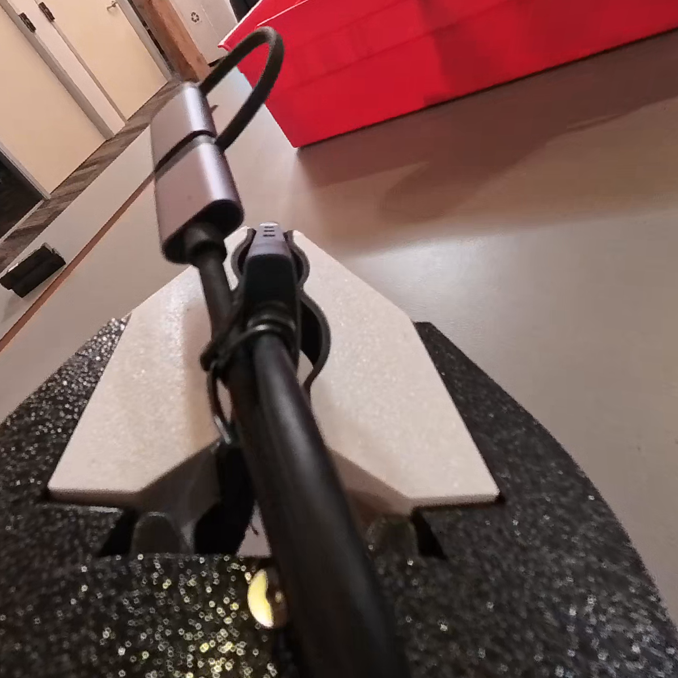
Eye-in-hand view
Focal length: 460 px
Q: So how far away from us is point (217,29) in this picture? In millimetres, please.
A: That's 3809 millimetres.
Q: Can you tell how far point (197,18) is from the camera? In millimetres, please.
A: I'd estimate 3767 millimetres.
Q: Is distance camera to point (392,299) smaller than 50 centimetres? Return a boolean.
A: true
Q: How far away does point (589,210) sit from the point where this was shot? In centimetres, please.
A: The depth is 21.5 centimetres.
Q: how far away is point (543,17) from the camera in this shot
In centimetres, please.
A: 26.9 centimetres from the camera.
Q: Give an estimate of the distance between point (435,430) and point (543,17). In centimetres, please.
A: About 30.0 centimetres, straight-line.
